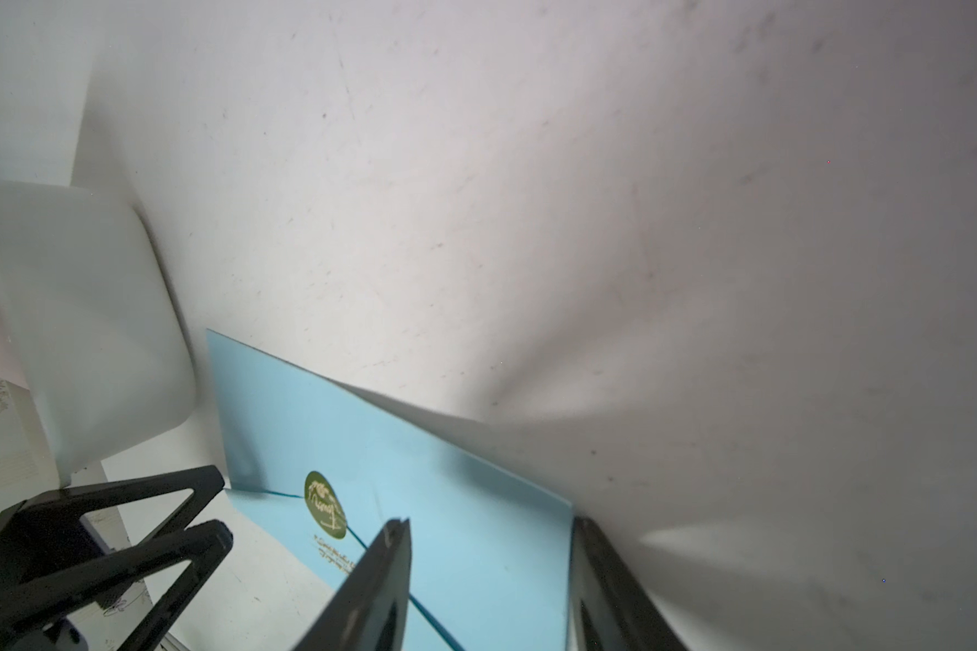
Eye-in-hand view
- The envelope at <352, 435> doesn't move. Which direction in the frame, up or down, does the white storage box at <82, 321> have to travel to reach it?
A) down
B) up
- A
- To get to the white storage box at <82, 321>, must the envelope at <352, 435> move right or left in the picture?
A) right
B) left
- B
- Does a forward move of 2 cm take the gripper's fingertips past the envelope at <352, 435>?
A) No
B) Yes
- A
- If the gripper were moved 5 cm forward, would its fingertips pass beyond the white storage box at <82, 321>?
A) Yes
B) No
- B
